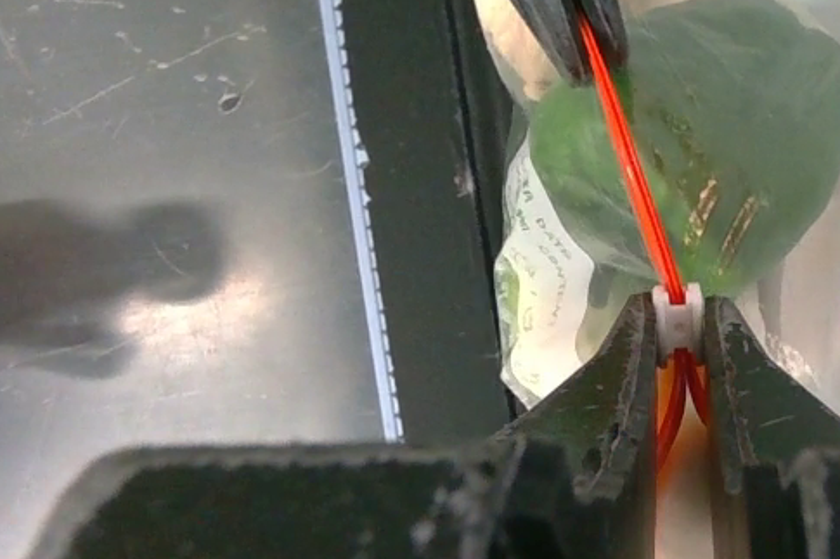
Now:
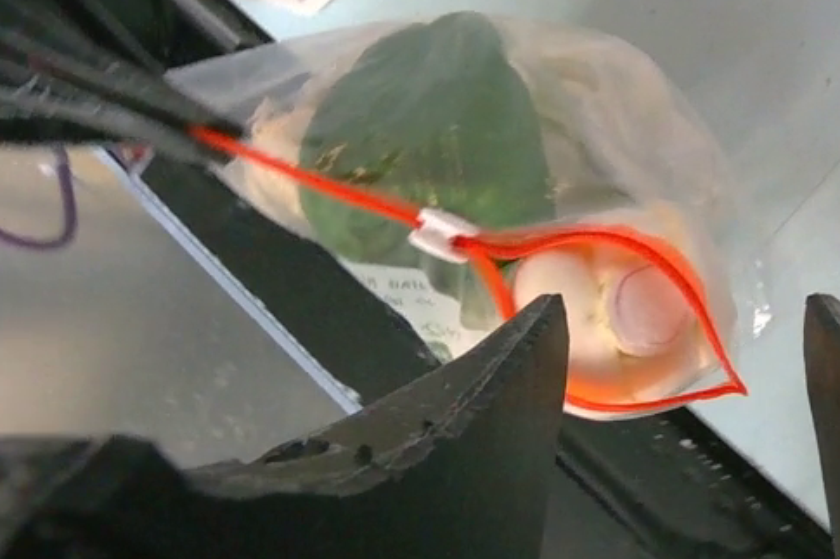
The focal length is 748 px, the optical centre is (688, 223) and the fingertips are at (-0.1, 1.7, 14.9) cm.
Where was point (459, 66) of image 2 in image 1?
[810, 107]
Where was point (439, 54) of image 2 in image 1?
[800, 71]
